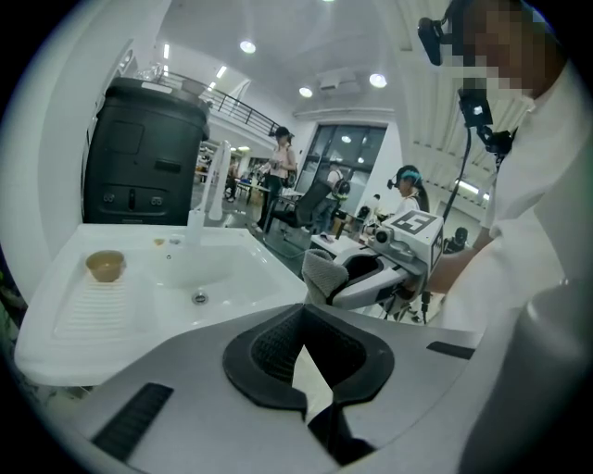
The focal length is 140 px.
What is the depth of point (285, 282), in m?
0.437
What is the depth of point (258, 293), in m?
0.471
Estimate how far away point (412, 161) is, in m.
2.281
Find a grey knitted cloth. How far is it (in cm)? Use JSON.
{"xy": [324, 275], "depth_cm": 13.9}
